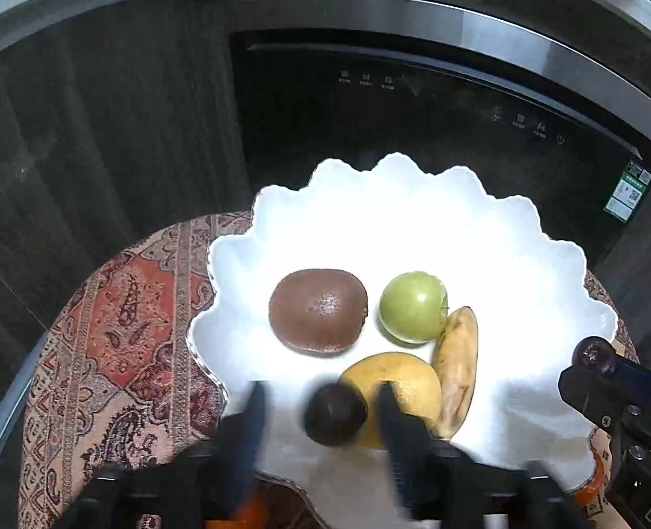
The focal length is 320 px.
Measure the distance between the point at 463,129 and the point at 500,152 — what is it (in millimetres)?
55

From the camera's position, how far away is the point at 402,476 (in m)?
0.07

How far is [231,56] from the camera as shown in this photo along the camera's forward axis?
383 millimetres

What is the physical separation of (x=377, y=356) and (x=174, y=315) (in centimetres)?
17.0

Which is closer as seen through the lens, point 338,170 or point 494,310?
point 494,310

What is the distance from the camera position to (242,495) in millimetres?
66

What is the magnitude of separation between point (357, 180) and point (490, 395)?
0.654 ft

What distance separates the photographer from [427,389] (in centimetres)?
14.6

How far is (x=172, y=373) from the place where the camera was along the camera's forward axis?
203 mm

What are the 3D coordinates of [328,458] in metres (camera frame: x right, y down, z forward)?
(0.002, 0.104, 0.150)

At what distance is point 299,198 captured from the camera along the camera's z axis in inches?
9.78

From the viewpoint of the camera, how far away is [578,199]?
317 mm

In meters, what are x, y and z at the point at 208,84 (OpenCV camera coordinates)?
(-0.177, -0.285, 0.417)

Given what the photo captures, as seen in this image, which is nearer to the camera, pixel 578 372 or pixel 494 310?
pixel 578 372

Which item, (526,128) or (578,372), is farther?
(526,128)

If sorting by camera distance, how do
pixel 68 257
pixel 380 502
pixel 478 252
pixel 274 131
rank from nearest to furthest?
pixel 380 502 → pixel 478 252 → pixel 68 257 → pixel 274 131

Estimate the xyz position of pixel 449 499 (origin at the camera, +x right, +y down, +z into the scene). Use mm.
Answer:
(29, 52, 54)

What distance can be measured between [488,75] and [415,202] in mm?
195

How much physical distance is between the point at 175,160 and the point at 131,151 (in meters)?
0.09

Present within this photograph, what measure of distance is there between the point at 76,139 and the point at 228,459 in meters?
0.37

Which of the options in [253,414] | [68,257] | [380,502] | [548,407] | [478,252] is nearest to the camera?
[253,414]

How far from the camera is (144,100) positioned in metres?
0.33

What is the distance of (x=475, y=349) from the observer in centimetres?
18.7
